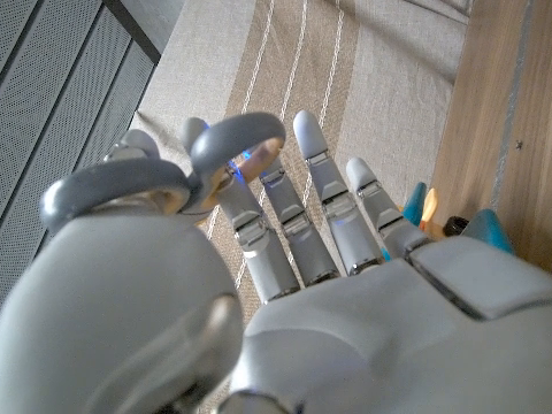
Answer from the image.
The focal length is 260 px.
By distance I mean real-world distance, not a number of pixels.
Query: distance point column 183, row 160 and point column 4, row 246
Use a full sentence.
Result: The Euclidean distance from point column 183, row 160 to point column 4, row 246 measures 1.136 meters.
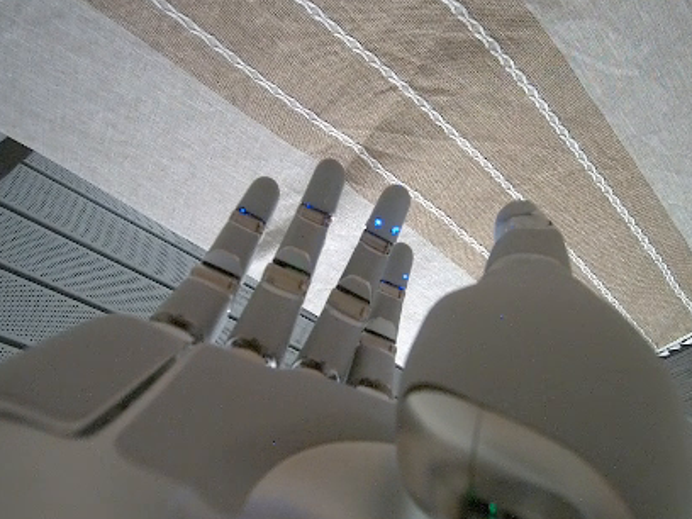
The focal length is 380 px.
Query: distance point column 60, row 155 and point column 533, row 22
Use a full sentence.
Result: The Euclidean distance from point column 60, row 155 to point column 533, row 22 measures 0.709 meters.
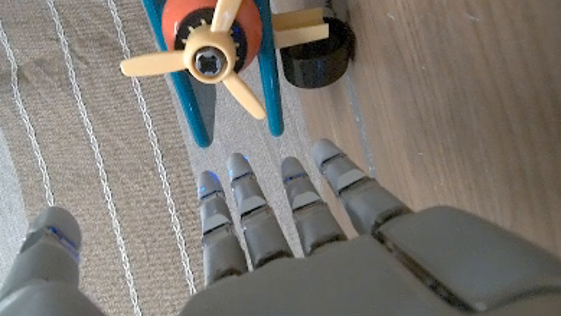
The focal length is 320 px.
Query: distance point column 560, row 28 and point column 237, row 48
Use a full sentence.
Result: The Euclidean distance from point column 560, row 28 to point column 237, row 48 measures 0.169 meters.
